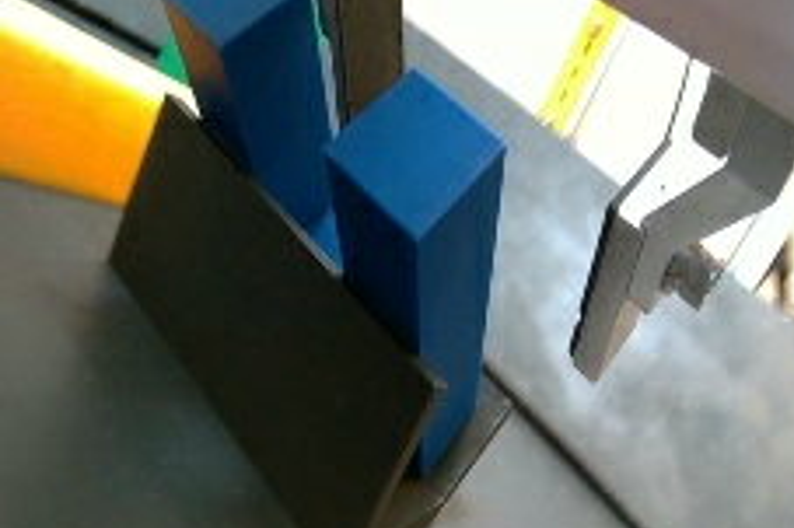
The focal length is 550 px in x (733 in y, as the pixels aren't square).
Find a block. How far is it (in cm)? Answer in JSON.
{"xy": [417, 180], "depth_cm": 12.0}
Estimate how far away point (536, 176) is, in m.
0.46
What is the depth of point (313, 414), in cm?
14.8
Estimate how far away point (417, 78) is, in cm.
13.3
